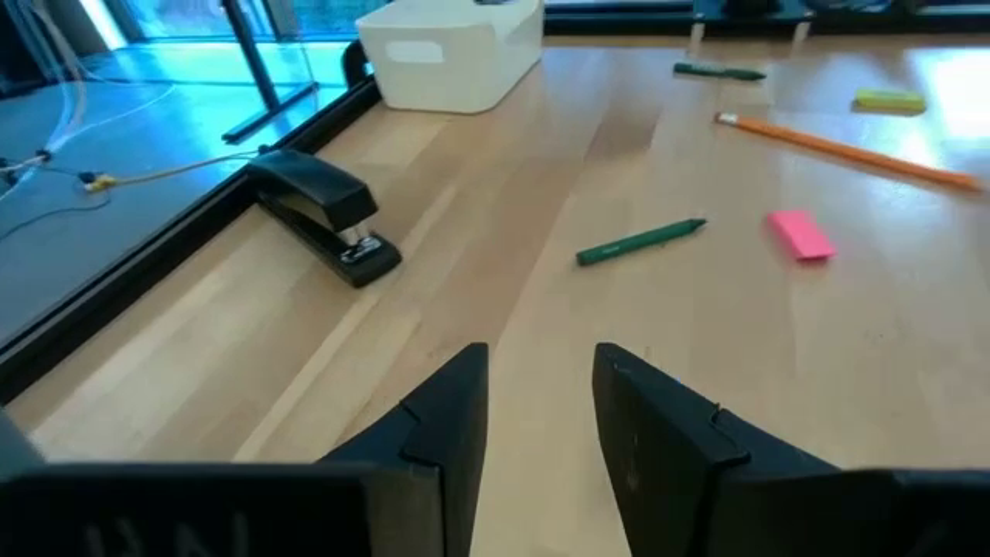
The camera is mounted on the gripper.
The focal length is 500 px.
### Which way should the wrist camera pan, left or right, to push the pink eraser out of the image soonest?
A: left B: right
A

### Would taping a card over the right half of the image leave the pink eraser mostly uncovered?
A: yes B: no
B

